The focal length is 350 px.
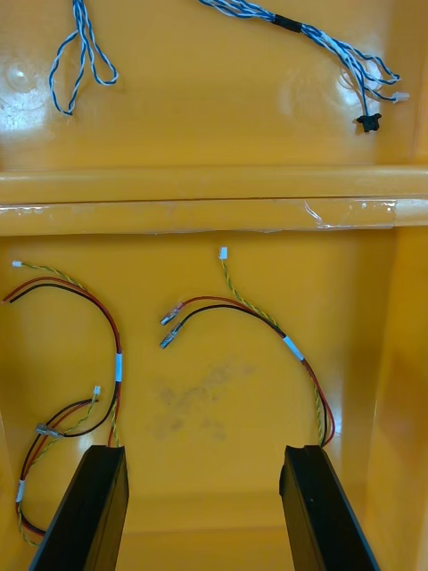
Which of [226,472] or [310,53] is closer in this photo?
[310,53]

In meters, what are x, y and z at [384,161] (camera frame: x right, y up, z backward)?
(0.121, 0.084, -0.237)

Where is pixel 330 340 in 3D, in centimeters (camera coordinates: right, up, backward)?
(9.5, -4.2, -27.0)

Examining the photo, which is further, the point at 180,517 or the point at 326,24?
the point at 180,517

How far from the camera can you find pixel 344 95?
225 mm

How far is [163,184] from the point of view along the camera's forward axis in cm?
17.3

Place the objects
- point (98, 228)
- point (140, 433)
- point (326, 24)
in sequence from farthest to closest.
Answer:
1. point (140, 433)
2. point (326, 24)
3. point (98, 228)

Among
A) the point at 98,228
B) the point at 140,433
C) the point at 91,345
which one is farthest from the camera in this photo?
the point at 140,433

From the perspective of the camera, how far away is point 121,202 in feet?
0.573

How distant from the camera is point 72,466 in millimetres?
288

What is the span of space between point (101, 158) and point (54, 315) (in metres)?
0.115

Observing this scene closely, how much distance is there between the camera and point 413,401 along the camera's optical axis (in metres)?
0.240

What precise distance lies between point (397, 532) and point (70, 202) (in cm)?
32.7

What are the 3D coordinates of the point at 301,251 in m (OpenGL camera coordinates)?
(0.068, 0.024, -0.250)

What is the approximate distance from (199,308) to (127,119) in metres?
0.135

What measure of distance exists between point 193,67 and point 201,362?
0.201m

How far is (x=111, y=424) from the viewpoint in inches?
10.96

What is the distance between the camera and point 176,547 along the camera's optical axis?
30.5 cm

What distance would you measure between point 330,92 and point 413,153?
7.0 cm

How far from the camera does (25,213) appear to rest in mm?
174

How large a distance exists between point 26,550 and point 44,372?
16.9 cm

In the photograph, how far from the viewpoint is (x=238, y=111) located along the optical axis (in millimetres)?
225
